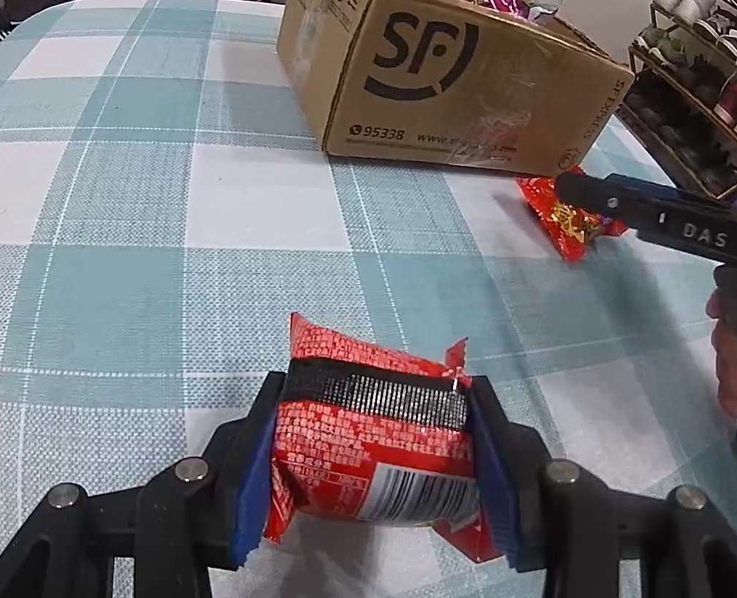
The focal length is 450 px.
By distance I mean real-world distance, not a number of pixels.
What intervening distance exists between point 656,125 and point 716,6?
0.673 metres

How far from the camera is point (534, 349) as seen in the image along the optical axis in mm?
224

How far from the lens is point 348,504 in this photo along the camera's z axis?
0.321 feet

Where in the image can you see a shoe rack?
(725, 61)

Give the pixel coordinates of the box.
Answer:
(435, 68)

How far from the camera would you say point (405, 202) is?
0.864 ft

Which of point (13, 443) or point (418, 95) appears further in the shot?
point (418, 95)

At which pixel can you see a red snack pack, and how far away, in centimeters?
(373, 453), 9.8 centimeters

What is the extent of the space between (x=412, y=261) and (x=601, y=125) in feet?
0.669

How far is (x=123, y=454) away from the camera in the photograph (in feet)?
0.434

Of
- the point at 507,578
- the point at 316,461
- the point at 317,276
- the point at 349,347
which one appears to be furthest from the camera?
the point at 317,276

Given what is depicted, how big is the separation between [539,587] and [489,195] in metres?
0.246

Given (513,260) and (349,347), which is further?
(513,260)

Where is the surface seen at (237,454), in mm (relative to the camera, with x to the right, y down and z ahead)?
(-26, 31, 82)

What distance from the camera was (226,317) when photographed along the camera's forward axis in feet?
0.590

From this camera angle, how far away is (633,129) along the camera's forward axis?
66.11 inches

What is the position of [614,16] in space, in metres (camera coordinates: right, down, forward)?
(1.419, -1.606, 1.894)

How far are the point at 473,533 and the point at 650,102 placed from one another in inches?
87.08

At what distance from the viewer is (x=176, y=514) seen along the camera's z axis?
0.207 feet

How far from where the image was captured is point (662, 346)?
0.264 m
